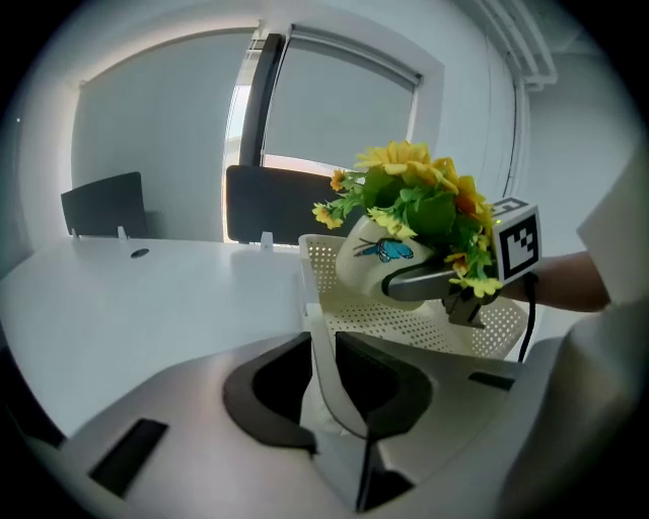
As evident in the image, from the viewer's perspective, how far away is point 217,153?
45.9 cm

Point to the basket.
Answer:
(426,325)

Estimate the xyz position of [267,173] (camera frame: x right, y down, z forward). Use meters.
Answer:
(-0.158, -0.238, 0.381)

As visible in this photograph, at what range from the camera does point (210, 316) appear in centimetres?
22.2

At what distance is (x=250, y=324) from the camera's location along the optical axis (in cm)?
23.1

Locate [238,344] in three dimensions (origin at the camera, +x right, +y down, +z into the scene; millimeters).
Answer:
(-128, 129, 196)

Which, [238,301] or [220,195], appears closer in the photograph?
[238,301]

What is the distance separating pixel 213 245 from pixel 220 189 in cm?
26.4

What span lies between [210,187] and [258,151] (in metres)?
0.265

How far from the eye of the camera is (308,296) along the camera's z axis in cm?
12.6

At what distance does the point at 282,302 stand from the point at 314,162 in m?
0.627

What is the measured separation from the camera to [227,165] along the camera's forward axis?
0.518m

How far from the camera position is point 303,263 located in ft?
0.531

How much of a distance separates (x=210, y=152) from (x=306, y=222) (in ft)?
1.633

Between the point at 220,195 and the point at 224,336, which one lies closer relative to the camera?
the point at 224,336

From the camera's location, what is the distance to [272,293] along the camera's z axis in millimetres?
312

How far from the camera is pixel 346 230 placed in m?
0.512

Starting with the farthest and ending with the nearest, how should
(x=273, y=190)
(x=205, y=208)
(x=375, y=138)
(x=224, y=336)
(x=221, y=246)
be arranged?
1. (x=375, y=138)
2. (x=205, y=208)
3. (x=221, y=246)
4. (x=273, y=190)
5. (x=224, y=336)

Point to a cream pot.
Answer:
[370, 267]
